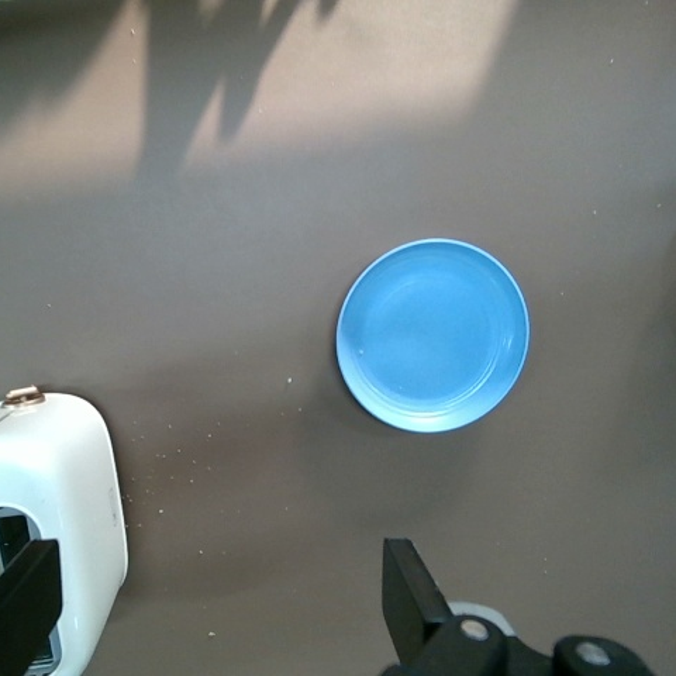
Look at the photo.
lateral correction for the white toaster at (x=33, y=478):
left
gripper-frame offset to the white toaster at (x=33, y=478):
left: 16.0 cm, down: 6.0 cm and forward: 24.1 cm
